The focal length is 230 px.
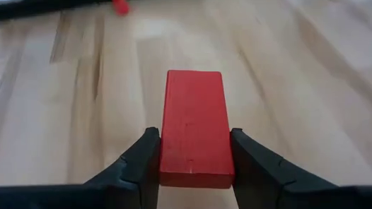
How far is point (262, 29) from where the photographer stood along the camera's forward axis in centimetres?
23.5

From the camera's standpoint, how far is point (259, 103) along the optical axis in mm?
180

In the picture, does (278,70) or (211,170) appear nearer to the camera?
(211,170)

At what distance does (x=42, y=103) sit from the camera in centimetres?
18.9

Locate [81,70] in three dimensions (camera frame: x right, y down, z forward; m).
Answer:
(-0.099, -0.032, 0.210)

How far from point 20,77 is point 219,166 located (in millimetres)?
214

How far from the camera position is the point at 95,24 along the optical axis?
0.25m

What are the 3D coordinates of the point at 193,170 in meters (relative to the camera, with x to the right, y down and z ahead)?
(0.003, 0.025, 0.088)

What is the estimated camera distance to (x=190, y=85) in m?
0.12

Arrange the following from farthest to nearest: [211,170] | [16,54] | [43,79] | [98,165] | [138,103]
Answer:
[16,54] → [43,79] → [138,103] → [98,165] → [211,170]

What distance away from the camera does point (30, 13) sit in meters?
0.27

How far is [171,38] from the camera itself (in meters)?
0.23

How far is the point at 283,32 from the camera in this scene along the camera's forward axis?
0.23 metres

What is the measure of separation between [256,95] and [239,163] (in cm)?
10.9

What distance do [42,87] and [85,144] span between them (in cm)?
7.9

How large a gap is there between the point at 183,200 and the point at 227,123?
2.56 inches
